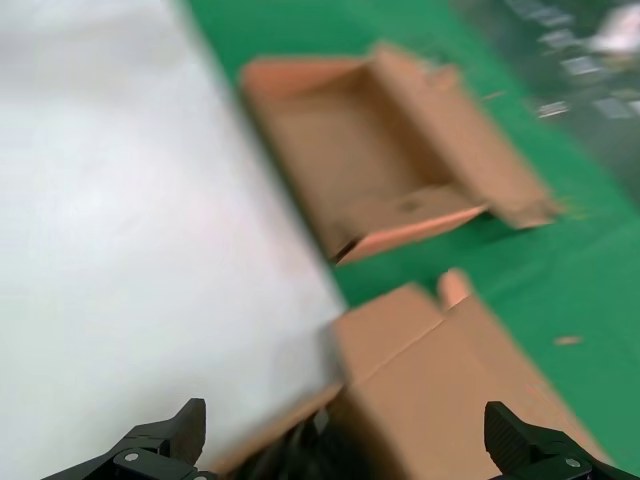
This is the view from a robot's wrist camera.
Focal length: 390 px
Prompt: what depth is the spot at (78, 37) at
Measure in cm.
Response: Its depth is about 40.9 cm.

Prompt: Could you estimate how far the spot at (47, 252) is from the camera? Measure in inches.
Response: Somewhere near 10.9 in.

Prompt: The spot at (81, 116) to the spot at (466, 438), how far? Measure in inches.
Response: I get 16.9 in.

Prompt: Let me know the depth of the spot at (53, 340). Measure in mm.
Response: 248 mm, roughly.

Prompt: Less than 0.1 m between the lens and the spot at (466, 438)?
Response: no

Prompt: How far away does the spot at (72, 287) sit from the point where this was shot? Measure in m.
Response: 0.270 m.

